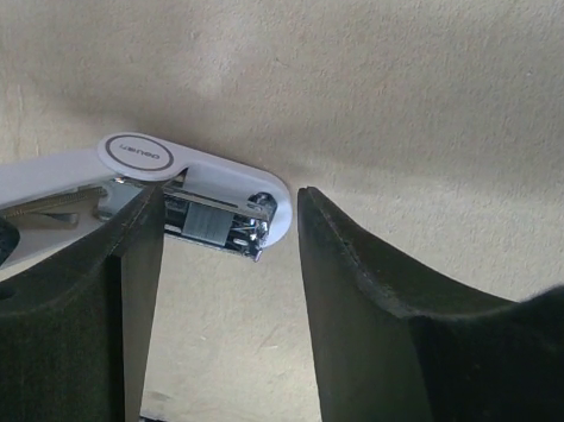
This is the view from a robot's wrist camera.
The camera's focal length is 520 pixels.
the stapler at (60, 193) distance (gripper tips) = 4.7 centimeters.
